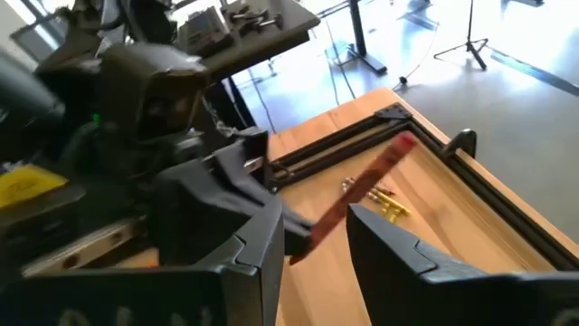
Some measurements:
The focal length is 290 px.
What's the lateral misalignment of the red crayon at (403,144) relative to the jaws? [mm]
right: 35
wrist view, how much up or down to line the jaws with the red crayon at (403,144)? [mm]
up: 20
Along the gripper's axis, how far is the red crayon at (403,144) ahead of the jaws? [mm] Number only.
22
